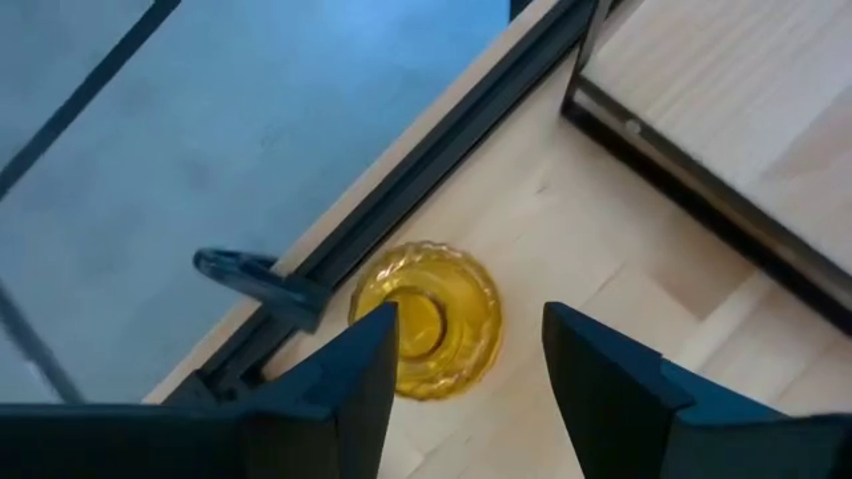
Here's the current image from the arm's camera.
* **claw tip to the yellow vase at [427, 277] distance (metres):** 0.037
